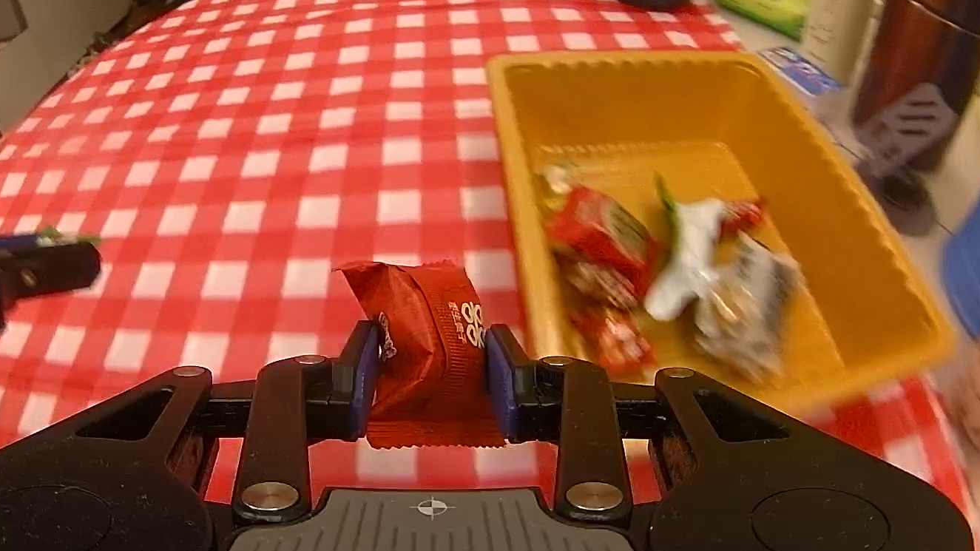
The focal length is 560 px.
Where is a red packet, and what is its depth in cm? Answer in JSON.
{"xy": [430, 395], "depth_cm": 12.3}
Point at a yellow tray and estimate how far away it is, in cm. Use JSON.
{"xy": [718, 124], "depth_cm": 37.7}
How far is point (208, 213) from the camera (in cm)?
37.6
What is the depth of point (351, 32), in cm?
55.8
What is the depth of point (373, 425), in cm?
12.5
